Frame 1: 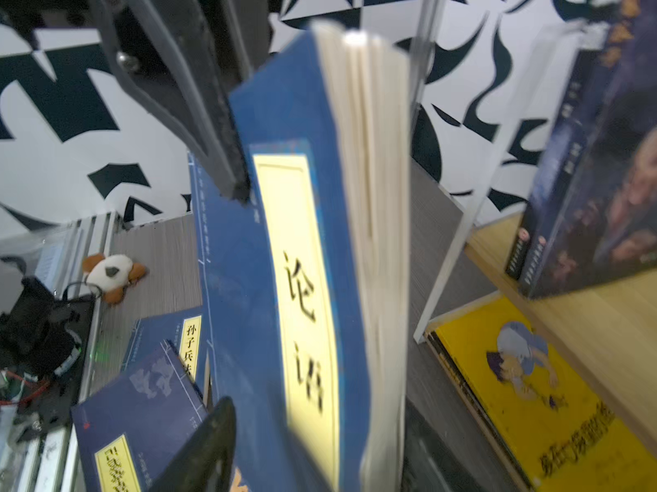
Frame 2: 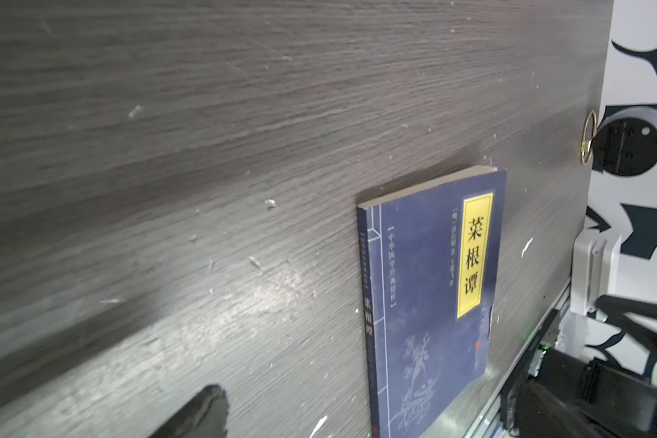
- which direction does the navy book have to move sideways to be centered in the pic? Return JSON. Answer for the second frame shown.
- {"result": "left"}
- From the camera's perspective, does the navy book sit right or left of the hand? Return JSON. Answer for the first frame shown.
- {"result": "left"}
